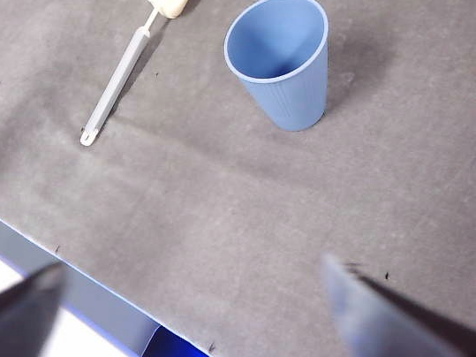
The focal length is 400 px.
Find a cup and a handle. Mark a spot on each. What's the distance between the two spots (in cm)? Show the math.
Cup: at (276, 40), depth ~ 36.9 cm
Handle: at (141, 37), depth ~ 51.6 cm
Gap in the image plane ~ 15.8 cm
Depth gap = 51.6 - 36.9 = 14.7 cm
Distance = sqrt(gap in the image plane**2 + depth gap**2) = sqrt(15.8**2 + 14.7**2) = 21.6 cm
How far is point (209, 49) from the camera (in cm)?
47.8
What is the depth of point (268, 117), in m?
0.417
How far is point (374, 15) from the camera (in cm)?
40.9
